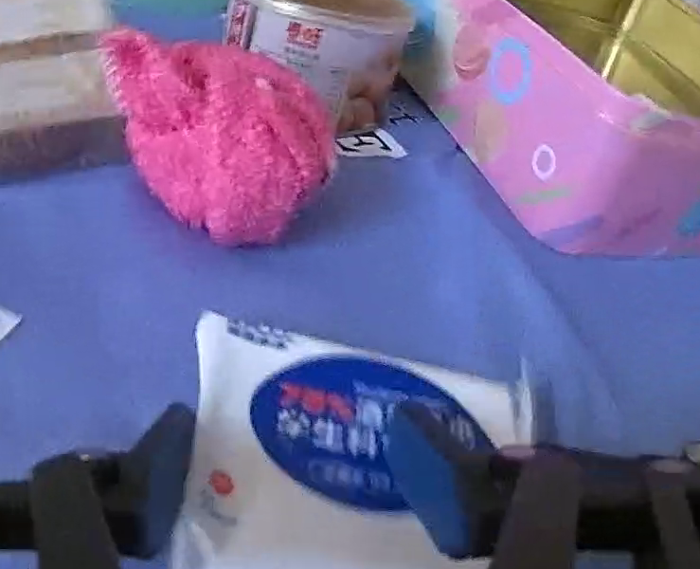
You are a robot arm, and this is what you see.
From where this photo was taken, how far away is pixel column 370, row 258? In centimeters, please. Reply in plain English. Depth: 24.5cm.
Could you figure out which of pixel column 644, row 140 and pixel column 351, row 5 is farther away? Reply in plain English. I'd go with pixel column 351, row 5.
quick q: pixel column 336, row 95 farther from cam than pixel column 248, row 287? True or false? true
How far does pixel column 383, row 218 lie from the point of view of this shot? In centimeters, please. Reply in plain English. That's 26.6cm.
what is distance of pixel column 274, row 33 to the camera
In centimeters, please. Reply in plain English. Maybe 28.0cm.
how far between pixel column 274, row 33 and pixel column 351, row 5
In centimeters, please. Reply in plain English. About 4.1cm.
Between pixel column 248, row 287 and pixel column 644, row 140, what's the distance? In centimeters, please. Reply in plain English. I'd say 15.9cm.
